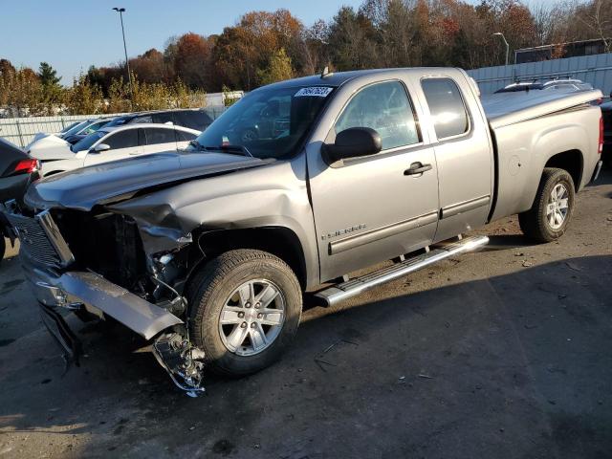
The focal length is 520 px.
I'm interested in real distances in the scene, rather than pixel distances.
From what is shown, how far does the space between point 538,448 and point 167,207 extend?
2421 millimetres

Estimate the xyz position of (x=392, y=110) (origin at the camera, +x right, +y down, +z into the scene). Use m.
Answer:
(0.71, -0.98, 4.32)

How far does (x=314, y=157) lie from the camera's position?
3762 mm

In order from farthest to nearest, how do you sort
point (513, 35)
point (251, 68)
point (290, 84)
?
point (251, 68) → point (513, 35) → point (290, 84)

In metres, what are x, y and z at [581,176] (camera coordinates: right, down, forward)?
(3.20, -0.62, 6.07)

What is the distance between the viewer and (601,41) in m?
42.1

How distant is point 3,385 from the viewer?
3701 millimetres

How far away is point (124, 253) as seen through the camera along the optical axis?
11.5 feet

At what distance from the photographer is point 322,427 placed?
301 cm

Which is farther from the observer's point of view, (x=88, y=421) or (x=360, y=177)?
(x=360, y=177)

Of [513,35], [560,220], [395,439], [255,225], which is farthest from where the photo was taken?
[513,35]

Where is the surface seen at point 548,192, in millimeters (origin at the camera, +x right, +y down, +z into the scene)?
(2599, -395, 5613)

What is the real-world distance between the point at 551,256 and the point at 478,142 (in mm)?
1687

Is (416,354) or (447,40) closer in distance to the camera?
(416,354)

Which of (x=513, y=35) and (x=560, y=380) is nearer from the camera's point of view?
(x=560, y=380)

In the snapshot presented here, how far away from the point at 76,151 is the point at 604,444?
34.7 feet

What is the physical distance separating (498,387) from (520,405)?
21 centimetres

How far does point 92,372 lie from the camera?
3816 mm

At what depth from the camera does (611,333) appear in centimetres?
391

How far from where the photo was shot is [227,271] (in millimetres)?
3316

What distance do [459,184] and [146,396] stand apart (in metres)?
3.07

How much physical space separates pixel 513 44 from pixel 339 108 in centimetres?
5361

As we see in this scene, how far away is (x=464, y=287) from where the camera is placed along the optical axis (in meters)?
4.94
